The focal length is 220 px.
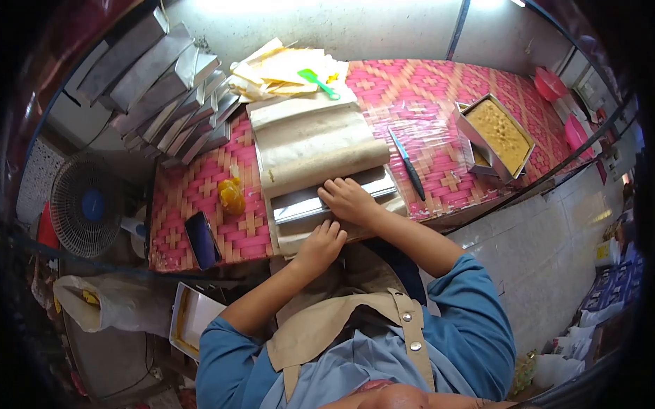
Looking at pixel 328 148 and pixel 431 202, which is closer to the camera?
pixel 431 202

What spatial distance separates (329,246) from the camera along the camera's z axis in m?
0.41

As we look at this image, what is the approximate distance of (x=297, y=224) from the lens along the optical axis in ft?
1.61

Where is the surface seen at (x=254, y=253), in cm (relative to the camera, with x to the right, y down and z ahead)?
(-16.9, 11.4, 46.6)

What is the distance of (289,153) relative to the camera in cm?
54.1

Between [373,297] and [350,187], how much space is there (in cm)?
22.8

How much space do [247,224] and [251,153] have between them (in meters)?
0.20

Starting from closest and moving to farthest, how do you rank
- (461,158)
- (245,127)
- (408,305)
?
(408,305) < (461,158) < (245,127)

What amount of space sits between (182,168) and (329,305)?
58.2cm

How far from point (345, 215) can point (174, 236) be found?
18.78 inches

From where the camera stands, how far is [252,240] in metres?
0.48

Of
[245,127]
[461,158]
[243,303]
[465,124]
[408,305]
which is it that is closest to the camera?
[408,305]

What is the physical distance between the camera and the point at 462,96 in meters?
0.60

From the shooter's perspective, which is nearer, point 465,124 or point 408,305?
point 408,305

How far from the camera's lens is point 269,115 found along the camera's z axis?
1.741 feet

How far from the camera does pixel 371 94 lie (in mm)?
602

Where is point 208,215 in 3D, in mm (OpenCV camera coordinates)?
(-313, 29, 504)

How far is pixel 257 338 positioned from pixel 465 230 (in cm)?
124.4

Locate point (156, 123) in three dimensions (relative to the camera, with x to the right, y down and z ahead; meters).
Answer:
(-0.396, -0.188, 0.353)

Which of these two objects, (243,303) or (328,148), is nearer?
(243,303)

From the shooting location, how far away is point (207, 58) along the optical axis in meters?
0.39

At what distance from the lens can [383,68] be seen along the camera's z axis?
2.124 ft

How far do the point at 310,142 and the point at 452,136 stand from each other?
0.42 metres
